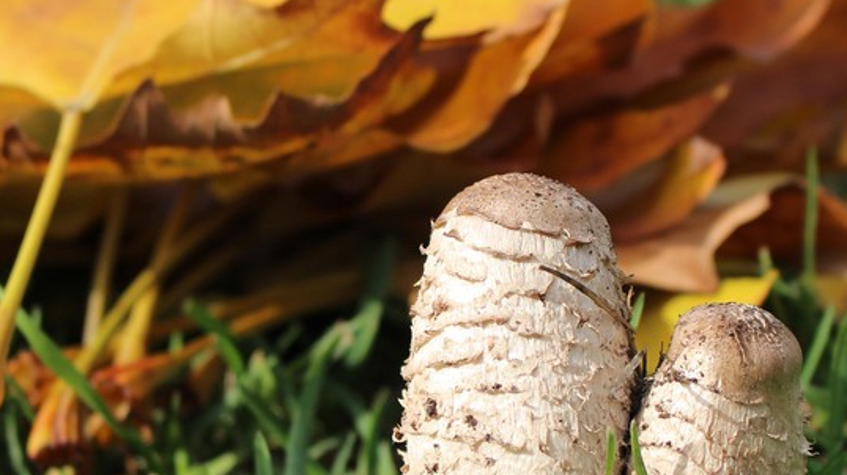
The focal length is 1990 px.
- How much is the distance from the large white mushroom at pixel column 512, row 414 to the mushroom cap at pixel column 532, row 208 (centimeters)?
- ~3.7cm
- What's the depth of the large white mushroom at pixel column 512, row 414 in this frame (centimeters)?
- ~35.1cm
